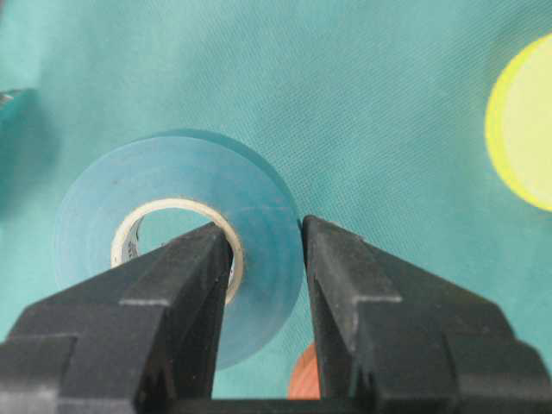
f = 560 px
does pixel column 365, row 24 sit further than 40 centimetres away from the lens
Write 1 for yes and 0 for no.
0
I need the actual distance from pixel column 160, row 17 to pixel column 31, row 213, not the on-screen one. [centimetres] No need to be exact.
It comes to 10 centimetres.
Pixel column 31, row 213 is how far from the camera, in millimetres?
Approximately 231 millimetres.
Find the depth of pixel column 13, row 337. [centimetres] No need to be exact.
Roughly 8 centimetres.
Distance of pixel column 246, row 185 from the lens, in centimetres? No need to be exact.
Close to 14 centimetres.
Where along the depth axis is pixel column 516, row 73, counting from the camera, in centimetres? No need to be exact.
Estimated at 20 centimetres.
